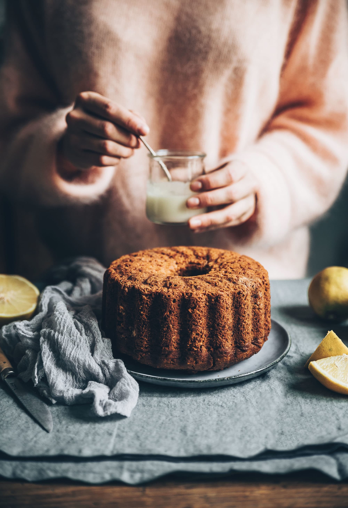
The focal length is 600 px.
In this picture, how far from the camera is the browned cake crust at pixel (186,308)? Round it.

Depth: 69cm.

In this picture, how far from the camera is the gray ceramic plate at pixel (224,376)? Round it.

Depth: 68cm.

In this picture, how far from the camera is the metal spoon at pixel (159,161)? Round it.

Depth: 83cm.

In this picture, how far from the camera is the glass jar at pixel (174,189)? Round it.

Depth: 85cm.

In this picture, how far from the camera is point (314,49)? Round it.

Depth: 105cm.

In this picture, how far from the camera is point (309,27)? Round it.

Depth: 103cm.

